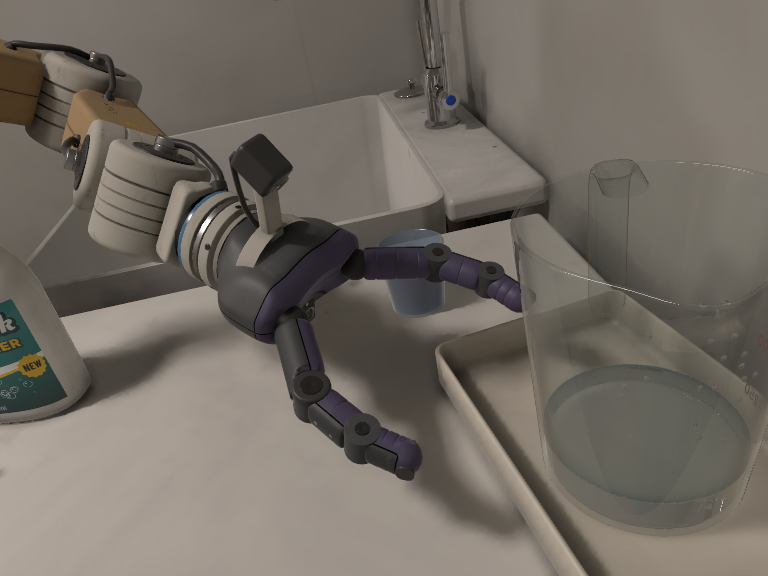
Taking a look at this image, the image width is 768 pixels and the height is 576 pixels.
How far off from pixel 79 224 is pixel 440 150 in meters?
0.514

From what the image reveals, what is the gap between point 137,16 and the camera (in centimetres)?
105.9

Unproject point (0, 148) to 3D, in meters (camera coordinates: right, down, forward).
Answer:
(-0.726, -0.264, 1.133)

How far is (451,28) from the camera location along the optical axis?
926 mm

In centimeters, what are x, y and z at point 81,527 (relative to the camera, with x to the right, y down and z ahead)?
(-17.8, 14.1, 35.3)

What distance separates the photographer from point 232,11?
1077mm

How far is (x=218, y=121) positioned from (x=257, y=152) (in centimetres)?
94.4

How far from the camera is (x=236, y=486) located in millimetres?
360

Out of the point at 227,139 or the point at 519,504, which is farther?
the point at 227,139

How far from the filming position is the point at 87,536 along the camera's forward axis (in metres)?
0.346

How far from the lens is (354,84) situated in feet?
3.838

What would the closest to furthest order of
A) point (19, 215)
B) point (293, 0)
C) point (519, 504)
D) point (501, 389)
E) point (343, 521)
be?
point (519, 504) → point (343, 521) → point (501, 389) → point (293, 0) → point (19, 215)

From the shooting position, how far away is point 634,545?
28.2cm

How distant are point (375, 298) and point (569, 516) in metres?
0.260

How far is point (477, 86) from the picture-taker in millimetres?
852

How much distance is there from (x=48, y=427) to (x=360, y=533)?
26.5 centimetres

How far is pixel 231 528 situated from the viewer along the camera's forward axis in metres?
0.334

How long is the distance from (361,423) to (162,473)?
17.6 centimetres

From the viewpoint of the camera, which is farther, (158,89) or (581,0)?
(158,89)

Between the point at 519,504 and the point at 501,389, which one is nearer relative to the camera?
the point at 519,504

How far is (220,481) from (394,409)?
0.384 ft

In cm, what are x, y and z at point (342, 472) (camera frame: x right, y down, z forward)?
(-2.5, 11.0, 35.5)

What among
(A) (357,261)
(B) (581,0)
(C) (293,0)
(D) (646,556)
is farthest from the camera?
(C) (293,0)
